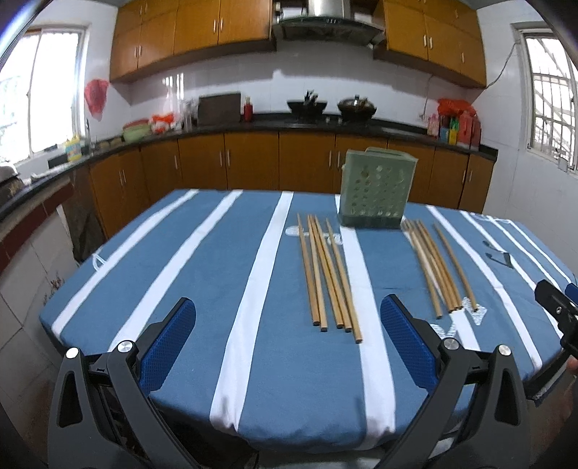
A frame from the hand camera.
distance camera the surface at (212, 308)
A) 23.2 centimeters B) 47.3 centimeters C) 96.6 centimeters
A

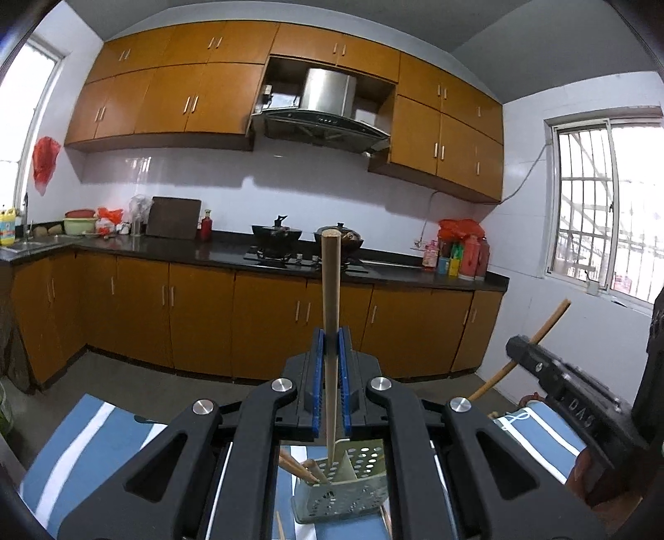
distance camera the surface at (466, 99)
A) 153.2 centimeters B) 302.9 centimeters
A

